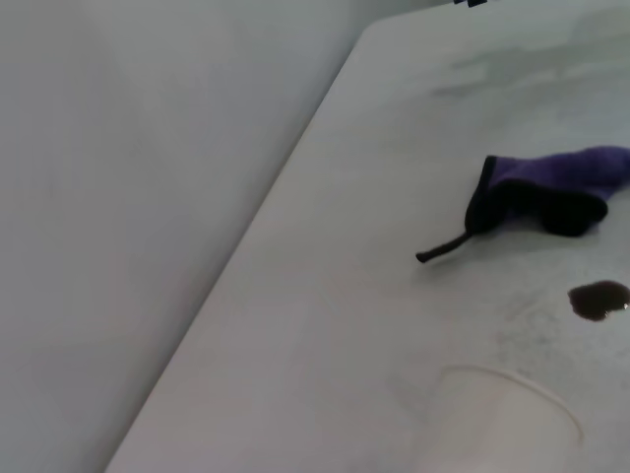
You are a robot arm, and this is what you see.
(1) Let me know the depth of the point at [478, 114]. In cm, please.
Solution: 60.0
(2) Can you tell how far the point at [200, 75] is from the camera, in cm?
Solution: 54.3
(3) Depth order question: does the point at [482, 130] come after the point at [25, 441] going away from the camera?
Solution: yes
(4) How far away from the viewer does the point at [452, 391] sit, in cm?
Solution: 36.6
